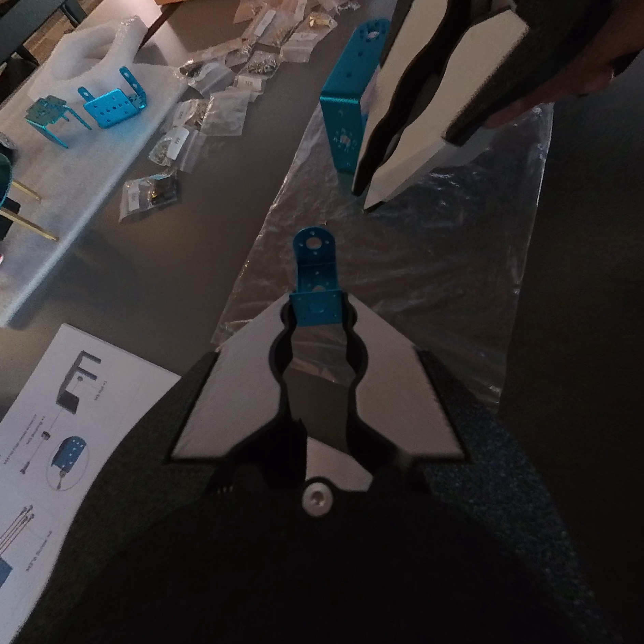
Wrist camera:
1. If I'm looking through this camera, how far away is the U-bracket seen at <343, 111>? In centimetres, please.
Approximately 16.4 cm.
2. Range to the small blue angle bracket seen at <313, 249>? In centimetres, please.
Approximately 14.7 cm.
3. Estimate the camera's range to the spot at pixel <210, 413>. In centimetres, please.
Approximately 7.2 cm.
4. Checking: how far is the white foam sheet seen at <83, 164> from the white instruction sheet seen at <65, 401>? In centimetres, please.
Approximately 24.1 cm.
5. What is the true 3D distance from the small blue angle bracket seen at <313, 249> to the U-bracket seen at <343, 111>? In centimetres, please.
Approximately 9.1 cm.
